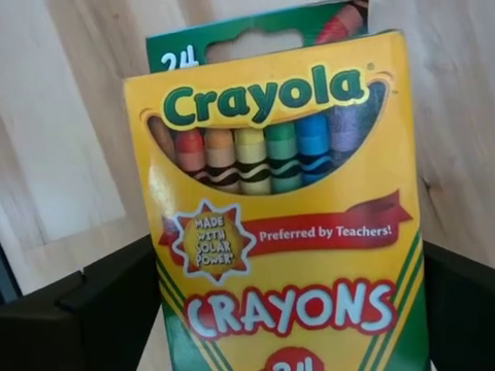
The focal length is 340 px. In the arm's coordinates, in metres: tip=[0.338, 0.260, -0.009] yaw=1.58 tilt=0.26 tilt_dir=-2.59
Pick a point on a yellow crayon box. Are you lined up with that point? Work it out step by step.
Yellow crayon box: pixel (269, 207)
Spot straight below the gripper: (280, 243)
Gap right in the picture ~ -0.002 m
Gap up in the picture ~ 0.018 m
Picture right, in the arm's axes = (cos(yaw), sin(yaw)) = (cos(1.58), sin(1.58)) = (-0.009, 1.000)
Picture up, in the arm's axes = (-sin(yaw), cos(yaw)) = (-1.000, -0.009)
Move = gap right * picture right + gap up * picture up = -0.002 * (-0.009, 1.000) + 0.018 * (-1.000, -0.009) = (-0.018, -0.002) m
Goal = tip + move = (0.338, 0.260) + (-0.018, -0.002) = (0.320, 0.258) m
Length of the move = sqrt((-0.018)**2 + (-0.002)**2) = 0.018 m
Lined up (within 0.02 m)? 0.018 < 0.02, so yes
